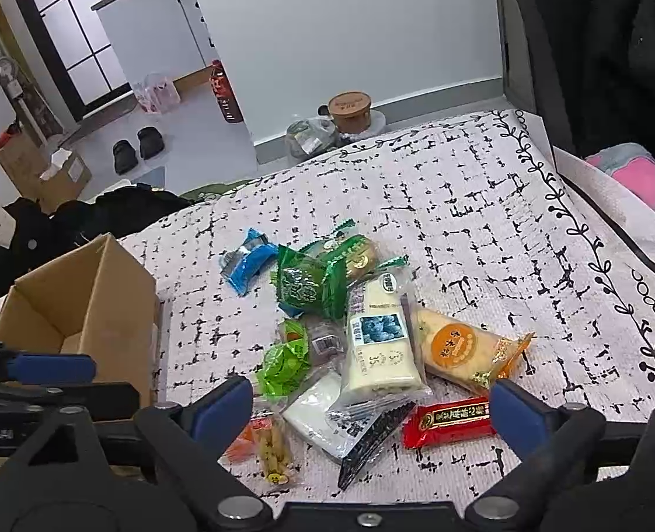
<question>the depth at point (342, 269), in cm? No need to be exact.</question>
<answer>31 centimetres</answer>
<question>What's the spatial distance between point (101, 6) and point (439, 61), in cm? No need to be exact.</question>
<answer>198 centimetres</answer>
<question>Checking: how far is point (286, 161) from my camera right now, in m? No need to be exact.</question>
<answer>1.46 metres</answer>
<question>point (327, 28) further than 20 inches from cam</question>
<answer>yep</answer>
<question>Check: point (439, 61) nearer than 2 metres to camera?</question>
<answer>yep</answer>
